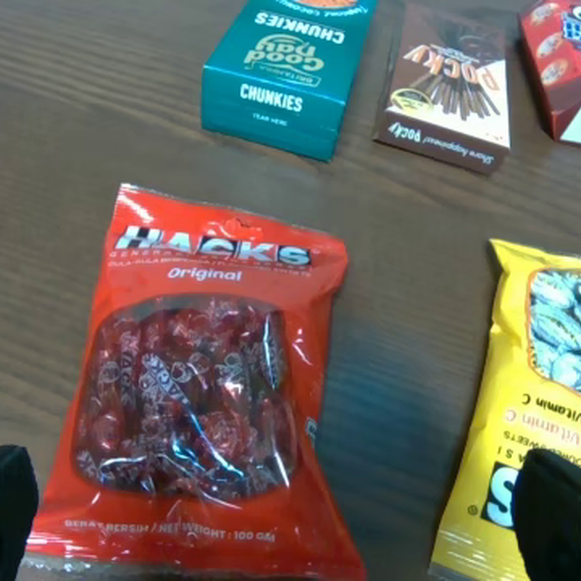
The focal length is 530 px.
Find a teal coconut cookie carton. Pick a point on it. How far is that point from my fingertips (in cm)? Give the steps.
Where the fingertips would meet: pixel (265, 476), depth ≈ 9.5 cm
Teal coconut cookie carton: pixel (278, 73), depth ≈ 27.8 cm
Forward = object depth - fingertip depth = 27.8 - 9.5 = 18.3 cm
Right of the fingertips ≈ 0.5 cm
Down from the fingertips ≈ -14.9 cm
Total distance = sqrt(forward^2 + right^2 + down^2) = sqrt(18.3^2 + 0.5^2 + (-14.9)^2) = 23.6 cm
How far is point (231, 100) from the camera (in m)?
0.287
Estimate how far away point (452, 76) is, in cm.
33.3
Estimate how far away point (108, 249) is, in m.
0.230
